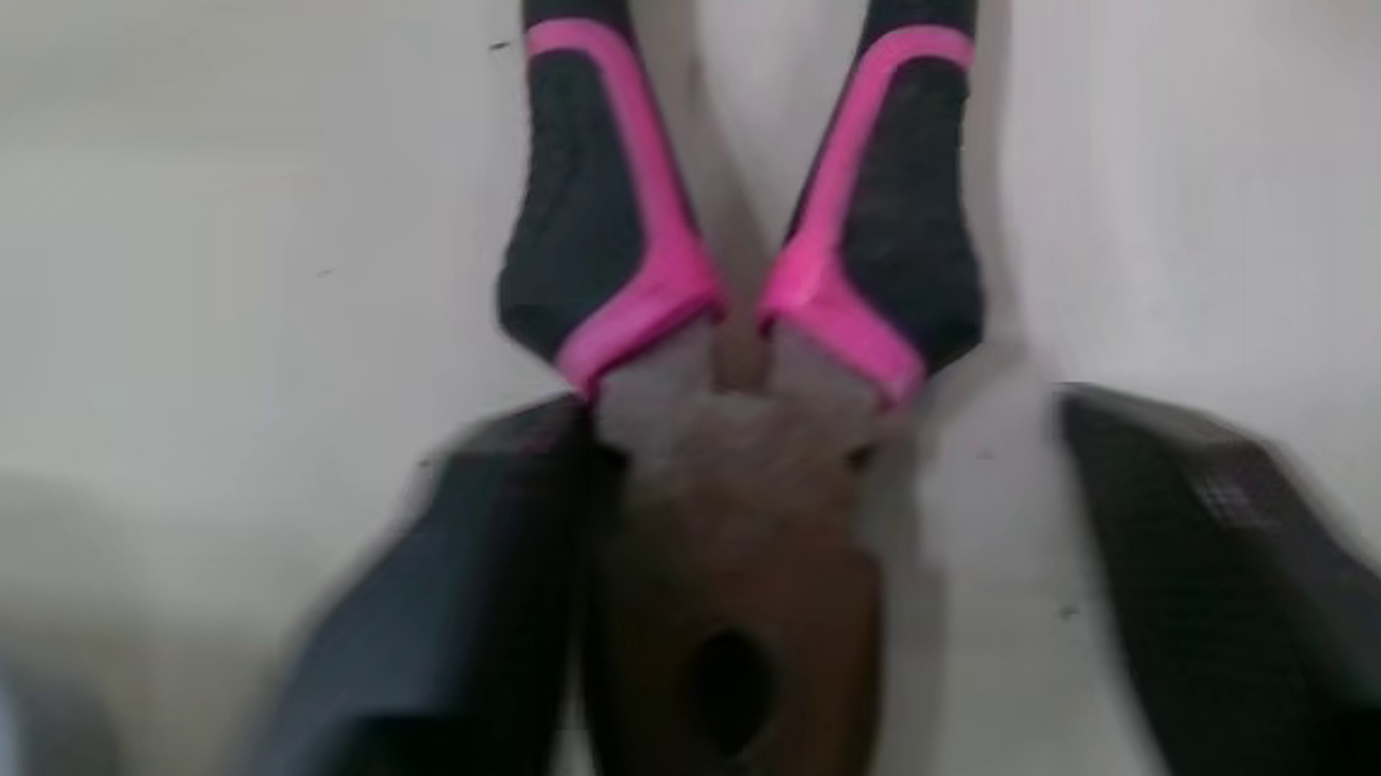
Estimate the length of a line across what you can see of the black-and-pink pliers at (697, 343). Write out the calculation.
Real span: about 4.6 cm
Endpoints: (523, 343), (975, 343)
Span in the image = 975 - 523 = 452 px
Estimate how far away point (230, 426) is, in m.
0.094
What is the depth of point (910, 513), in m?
0.091
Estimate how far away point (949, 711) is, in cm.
8.3
